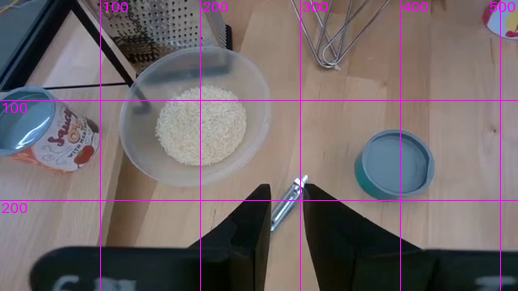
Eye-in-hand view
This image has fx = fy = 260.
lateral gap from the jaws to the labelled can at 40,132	19 cm left
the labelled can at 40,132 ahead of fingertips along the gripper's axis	10 cm
